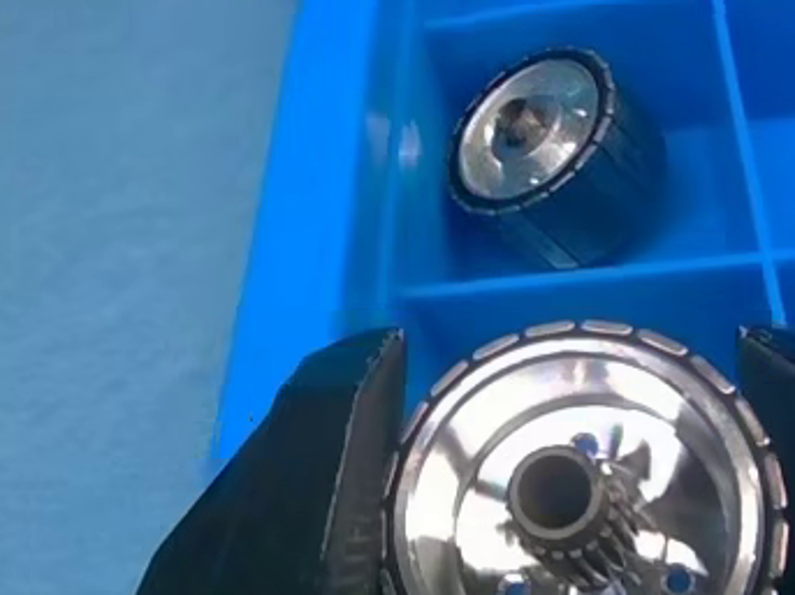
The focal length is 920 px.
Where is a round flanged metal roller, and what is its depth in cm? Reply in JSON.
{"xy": [585, 529], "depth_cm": 8.3}
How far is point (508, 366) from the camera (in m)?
0.095
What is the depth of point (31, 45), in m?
0.259
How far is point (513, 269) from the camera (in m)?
0.163
